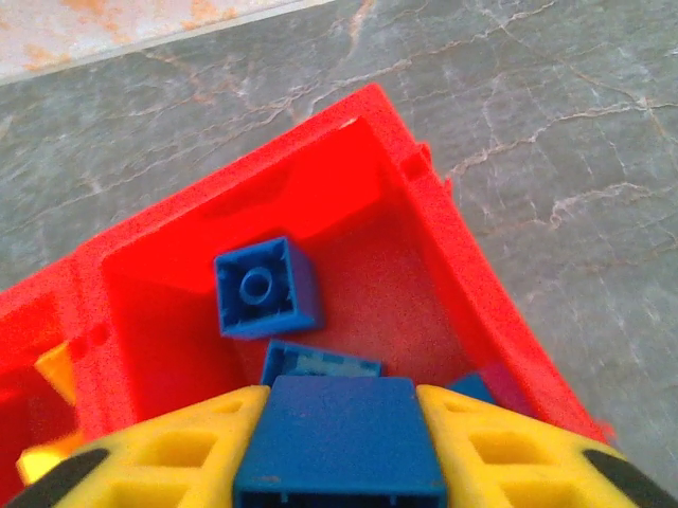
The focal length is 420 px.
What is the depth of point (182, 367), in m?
0.151
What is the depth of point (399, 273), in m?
0.190
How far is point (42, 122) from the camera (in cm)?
28.7
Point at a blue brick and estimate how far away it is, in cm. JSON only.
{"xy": [288, 359], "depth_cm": 17.2}
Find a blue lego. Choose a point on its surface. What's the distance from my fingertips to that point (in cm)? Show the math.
Where the fingertips would meet: at (344, 406), depth ≈ 9.3 cm
Blue lego: at (337, 441), depth ≈ 7.1 cm
Forward = object depth - fingertip depth = 7.1 - 9.3 = -2.2 cm
Right of the fingertips ≈ -0.1 cm
Down from the fingertips ≈ -0.2 cm
Distance = √(forward² + right² + down²) = √((-2.2)² + (-0.1)² + (-0.2)²) = 2.2 cm
